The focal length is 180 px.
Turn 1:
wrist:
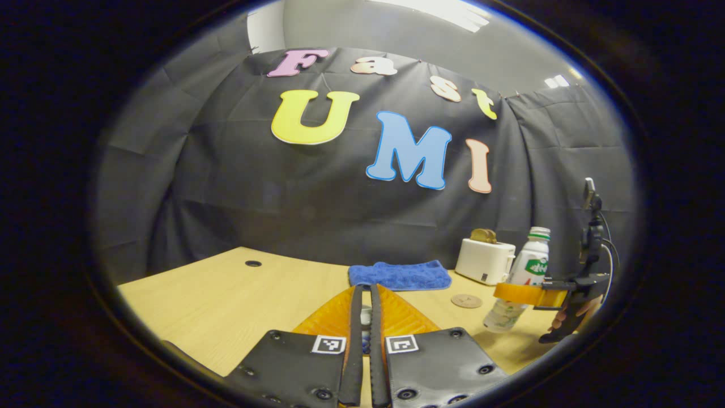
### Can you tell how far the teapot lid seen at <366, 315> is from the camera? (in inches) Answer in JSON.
{"answer_in": 3.7}

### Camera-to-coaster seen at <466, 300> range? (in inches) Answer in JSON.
{"answer_in": 15.4}

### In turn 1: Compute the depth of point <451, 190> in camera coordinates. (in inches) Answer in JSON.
{"answer_in": 29.1}

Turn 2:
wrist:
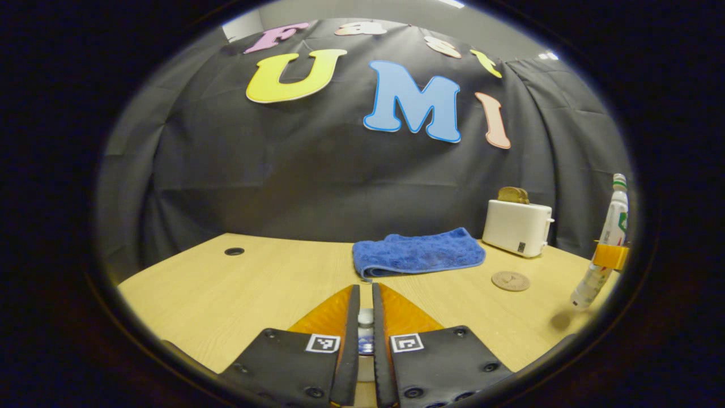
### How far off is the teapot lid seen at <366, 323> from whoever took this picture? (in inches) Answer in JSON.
{"answer_in": 3.3}

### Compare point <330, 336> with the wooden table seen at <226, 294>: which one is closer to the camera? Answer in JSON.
{"answer": "point <330, 336>"}

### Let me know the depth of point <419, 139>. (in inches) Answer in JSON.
{"answer_in": 20.8}

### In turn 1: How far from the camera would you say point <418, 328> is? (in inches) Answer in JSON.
{"answer_in": 2.9}

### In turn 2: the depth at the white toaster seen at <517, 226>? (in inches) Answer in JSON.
{"answer_in": 15.4}

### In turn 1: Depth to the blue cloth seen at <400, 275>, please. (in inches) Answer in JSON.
{"answer_in": 21.7}

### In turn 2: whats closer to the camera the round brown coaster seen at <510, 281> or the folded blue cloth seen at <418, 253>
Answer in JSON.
{"answer": "round brown coaster"}

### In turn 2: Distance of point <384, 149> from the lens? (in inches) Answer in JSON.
{"answer_in": 20.7}

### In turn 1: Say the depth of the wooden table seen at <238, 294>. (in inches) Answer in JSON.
{"answer_in": 11.9}

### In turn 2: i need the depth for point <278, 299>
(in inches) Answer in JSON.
{"answer_in": 9.6}

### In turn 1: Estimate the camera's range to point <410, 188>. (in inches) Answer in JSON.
{"answer_in": 28.0}

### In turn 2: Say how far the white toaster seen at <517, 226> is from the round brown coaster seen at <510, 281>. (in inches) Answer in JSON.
{"answer_in": 8.8}

